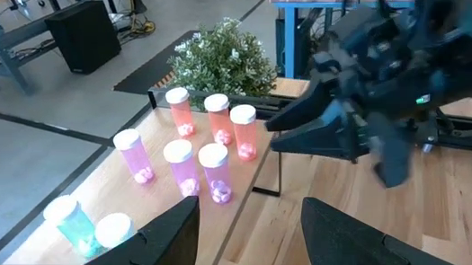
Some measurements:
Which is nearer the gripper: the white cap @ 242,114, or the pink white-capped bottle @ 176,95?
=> The white cap.
